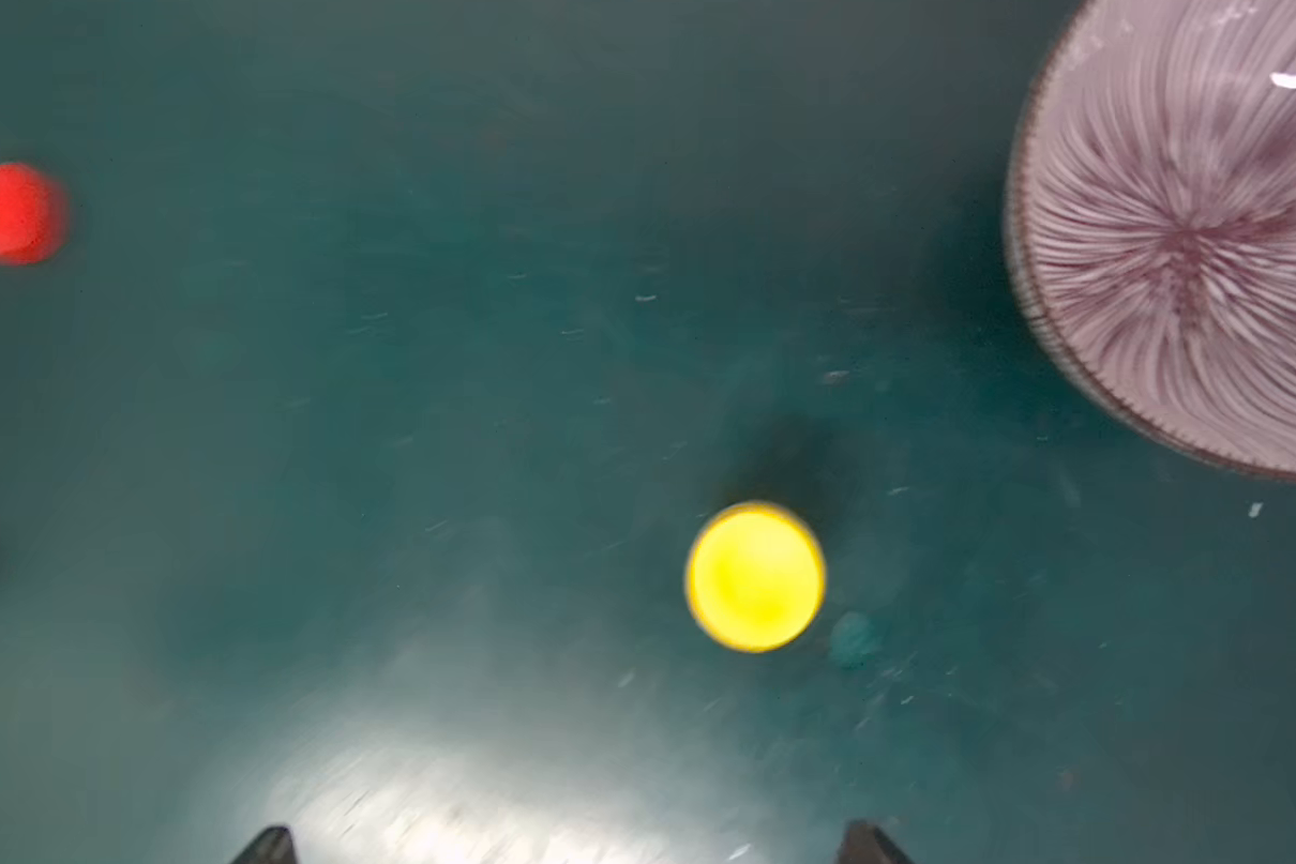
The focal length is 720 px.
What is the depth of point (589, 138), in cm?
23.6
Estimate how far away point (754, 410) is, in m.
0.22
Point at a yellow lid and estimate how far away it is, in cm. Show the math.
Pixel: (757, 564)
Opposite edges: (687, 577), (824, 577)
Apparent size = 824 - 687 = 137 px
Real size ≈ 3.3 cm
Depth = focal length · real size / apparent size = 720 · 3.3 / 137 = 17.3 cm
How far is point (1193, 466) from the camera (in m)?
0.20
